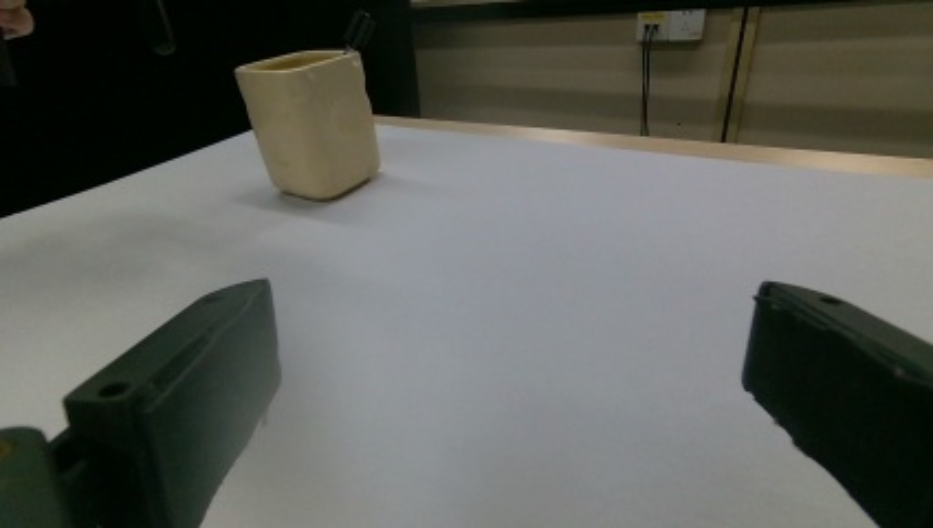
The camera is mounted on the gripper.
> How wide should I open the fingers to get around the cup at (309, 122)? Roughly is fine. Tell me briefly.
The cup at (309, 122) is approximately 9 cm in width.
